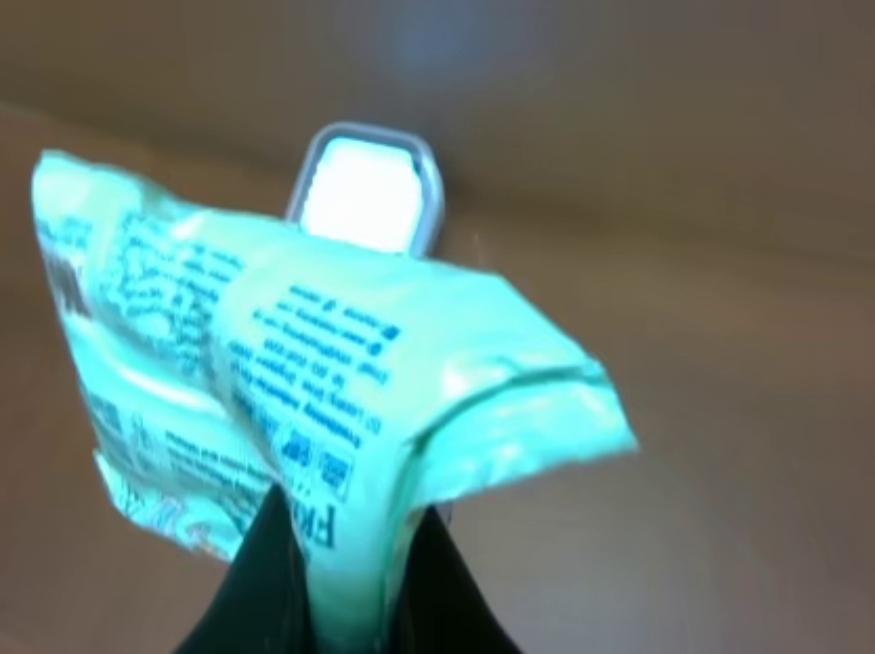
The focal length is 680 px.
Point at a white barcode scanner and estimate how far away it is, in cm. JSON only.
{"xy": [366, 202], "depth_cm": 44.4}
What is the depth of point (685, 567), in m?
0.377
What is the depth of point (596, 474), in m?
0.411
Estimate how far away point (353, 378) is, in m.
0.078
